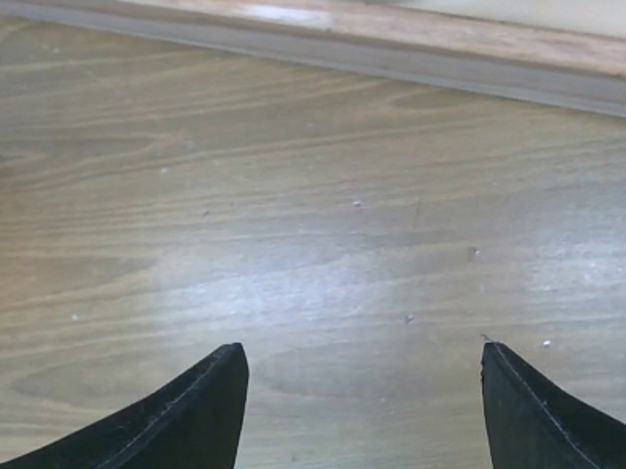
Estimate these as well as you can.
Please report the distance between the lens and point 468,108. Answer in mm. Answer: 325
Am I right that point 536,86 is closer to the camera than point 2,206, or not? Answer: yep
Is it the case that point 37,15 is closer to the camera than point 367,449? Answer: nope
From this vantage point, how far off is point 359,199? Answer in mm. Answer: 338
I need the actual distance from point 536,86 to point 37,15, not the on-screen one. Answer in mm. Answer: 311
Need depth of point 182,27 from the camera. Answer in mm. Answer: 357
